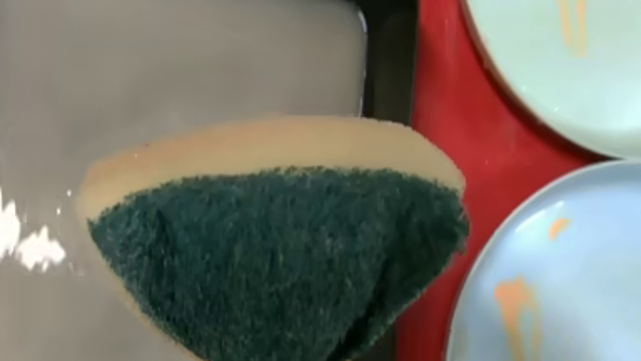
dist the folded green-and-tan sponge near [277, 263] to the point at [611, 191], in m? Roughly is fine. approx. 0.24 m
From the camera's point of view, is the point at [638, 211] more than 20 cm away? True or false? true
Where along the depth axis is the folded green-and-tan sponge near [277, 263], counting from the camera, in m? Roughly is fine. approx. 0.07 m
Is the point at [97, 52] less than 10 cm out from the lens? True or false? false
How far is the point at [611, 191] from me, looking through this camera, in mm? approx. 264 mm
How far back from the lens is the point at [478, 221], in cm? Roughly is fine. approx. 25 cm
